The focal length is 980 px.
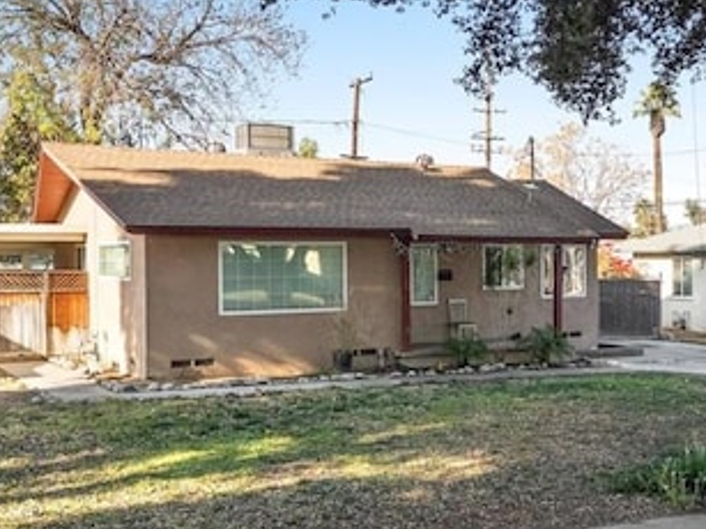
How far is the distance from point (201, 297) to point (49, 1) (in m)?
17.8

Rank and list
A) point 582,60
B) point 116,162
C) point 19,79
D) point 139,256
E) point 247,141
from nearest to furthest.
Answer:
point 582,60 → point 139,256 → point 116,162 → point 247,141 → point 19,79

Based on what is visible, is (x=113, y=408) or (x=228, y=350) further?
(x=228, y=350)

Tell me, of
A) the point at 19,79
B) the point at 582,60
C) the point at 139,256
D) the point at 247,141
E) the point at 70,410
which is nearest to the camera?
the point at 582,60

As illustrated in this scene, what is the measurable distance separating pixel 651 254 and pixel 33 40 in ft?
64.1

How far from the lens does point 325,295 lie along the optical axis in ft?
55.7

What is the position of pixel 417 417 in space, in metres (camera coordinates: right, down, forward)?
(0.77, 1.82, 11.61)

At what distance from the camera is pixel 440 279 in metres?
17.9

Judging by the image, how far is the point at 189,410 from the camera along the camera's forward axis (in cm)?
1261

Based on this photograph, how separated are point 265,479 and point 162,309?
7733 millimetres

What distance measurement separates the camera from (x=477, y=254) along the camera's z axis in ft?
59.7

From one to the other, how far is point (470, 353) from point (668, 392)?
171 inches

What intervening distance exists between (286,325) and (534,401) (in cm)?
521

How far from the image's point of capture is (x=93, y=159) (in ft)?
60.5

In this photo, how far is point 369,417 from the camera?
11.7 meters

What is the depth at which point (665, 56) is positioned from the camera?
10.7 m

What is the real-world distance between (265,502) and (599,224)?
44.2 feet

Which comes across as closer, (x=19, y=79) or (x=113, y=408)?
(x=113, y=408)

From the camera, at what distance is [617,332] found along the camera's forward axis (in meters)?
26.1

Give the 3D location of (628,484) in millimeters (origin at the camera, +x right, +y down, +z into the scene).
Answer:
(2256, 1801, 7786)

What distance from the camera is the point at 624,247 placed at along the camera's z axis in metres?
31.8

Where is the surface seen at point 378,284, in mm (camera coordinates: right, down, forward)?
(463, 348, 17323)

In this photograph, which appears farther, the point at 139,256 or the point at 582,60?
the point at 139,256
